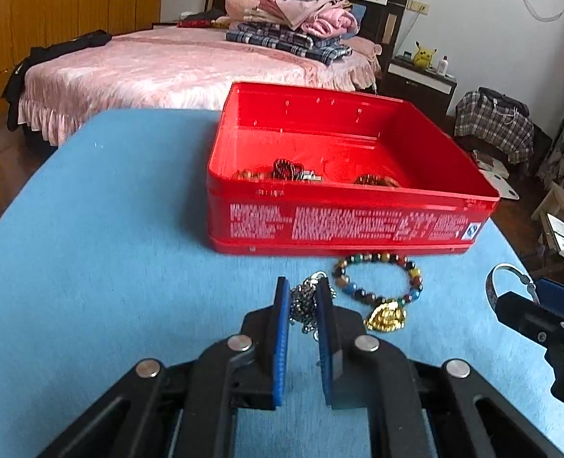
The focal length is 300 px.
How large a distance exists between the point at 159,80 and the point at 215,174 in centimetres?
64.5

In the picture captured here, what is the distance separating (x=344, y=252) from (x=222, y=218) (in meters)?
0.10

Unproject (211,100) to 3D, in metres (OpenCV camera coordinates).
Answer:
(-0.181, -0.320, 0.679)

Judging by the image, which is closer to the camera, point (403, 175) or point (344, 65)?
point (403, 175)

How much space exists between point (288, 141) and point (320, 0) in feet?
3.75

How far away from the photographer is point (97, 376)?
134 millimetres

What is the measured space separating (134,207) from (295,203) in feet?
0.50

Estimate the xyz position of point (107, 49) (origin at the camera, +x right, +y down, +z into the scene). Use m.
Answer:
(-0.883, -0.863, 1.080)

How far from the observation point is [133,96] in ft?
1.98

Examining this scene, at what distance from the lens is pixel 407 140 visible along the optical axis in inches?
14.08

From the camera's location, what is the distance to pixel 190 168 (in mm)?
298

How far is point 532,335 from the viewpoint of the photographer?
9.7cm

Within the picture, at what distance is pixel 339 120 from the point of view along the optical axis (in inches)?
14.94

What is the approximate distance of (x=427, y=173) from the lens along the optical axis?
1.051 feet

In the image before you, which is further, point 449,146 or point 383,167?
point 383,167

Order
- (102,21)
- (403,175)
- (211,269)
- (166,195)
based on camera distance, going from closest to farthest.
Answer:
1. (211,269)
2. (166,195)
3. (403,175)
4. (102,21)

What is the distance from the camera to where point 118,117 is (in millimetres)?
385

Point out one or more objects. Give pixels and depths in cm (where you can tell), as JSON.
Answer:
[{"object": "open red tin box", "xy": [349, 179]}, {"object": "gold pendant", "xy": [388, 316], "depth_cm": 18.5}, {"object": "blue table", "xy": [108, 261], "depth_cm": 19.7}, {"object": "beaded bracelet", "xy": [378, 283]}, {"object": "bed", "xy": [185, 68], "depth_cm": 77.5}, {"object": "silver chain necklace", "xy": [304, 309]}]
